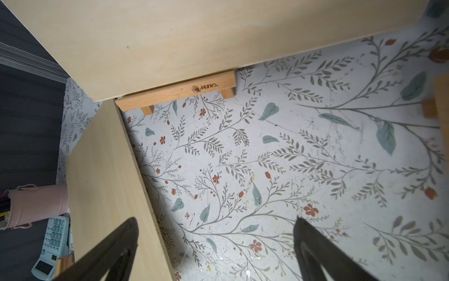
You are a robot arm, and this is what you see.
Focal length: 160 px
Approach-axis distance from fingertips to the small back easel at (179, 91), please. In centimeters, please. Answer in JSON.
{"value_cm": 16.9}
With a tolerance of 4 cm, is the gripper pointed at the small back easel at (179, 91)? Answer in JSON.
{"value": false}
